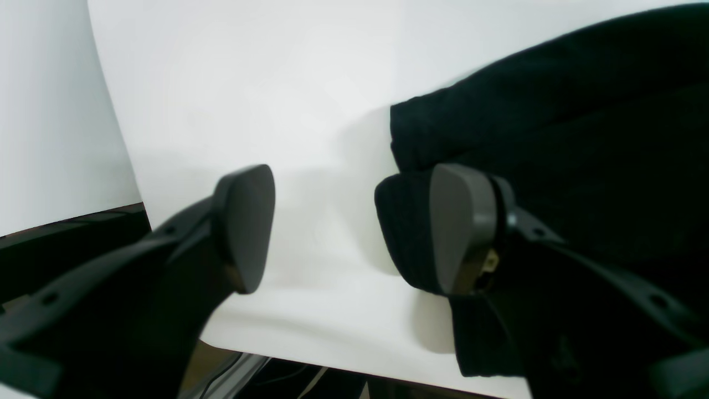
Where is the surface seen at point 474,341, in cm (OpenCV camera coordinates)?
(6.2, 7.5, 16.3)

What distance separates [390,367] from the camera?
0.216 metres

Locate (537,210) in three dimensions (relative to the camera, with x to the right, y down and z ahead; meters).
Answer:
(0.085, 0.004, 0.145)

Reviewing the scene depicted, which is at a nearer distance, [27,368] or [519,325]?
[27,368]

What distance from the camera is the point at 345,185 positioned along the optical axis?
19.6cm

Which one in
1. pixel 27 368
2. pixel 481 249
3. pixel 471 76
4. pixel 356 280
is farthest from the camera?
pixel 356 280

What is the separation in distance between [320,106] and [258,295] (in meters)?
0.169

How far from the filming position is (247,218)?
95mm

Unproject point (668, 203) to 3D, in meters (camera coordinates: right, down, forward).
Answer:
(0.129, 0.000, 0.124)

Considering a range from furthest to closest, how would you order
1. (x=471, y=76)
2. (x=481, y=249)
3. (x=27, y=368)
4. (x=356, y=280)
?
(x=356, y=280) → (x=471, y=76) → (x=481, y=249) → (x=27, y=368)

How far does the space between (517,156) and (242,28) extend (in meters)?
0.191

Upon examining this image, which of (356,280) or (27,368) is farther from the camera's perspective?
(356,280)

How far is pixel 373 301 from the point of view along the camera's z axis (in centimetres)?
20.8

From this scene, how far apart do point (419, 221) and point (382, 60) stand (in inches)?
3.58

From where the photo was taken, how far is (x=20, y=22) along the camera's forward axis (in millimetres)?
315

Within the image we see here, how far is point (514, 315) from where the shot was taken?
0.261 feet

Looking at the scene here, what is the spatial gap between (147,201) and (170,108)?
0.098 meters

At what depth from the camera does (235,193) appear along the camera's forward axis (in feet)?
0.287

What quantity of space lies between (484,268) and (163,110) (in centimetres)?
28.3

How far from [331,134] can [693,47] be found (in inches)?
6.56

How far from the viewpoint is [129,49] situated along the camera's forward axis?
0.840ft

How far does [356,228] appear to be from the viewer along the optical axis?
19.9 centimetres

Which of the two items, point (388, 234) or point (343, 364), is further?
point (343, 364)
